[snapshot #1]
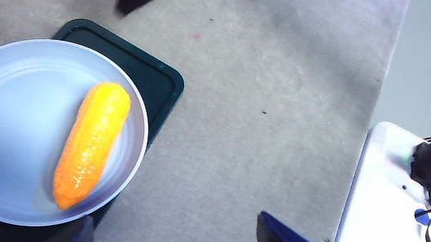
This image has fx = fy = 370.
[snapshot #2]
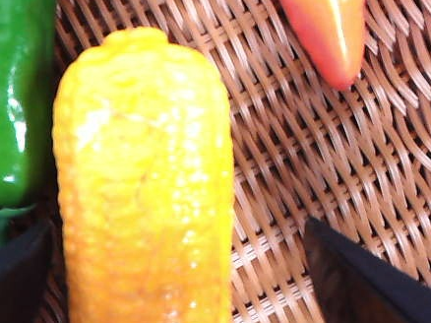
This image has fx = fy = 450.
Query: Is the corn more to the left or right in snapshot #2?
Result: left
